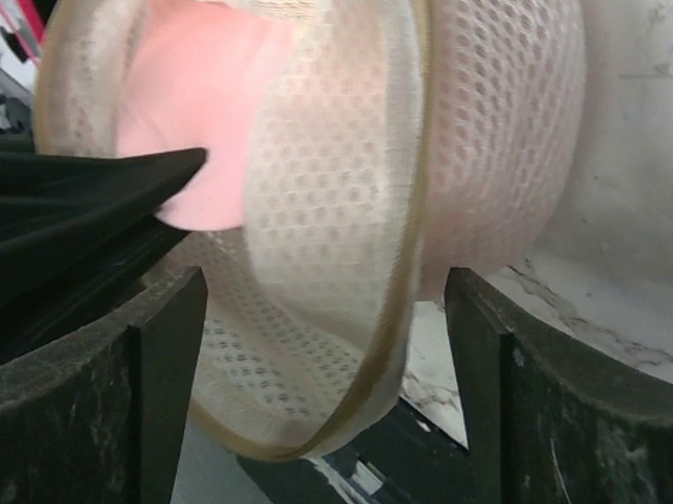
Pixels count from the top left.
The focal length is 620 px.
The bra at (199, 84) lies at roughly 0.19 m from the camera.
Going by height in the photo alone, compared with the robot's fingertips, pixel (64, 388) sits lower.
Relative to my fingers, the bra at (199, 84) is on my left.
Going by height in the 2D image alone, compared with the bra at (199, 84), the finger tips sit lower.
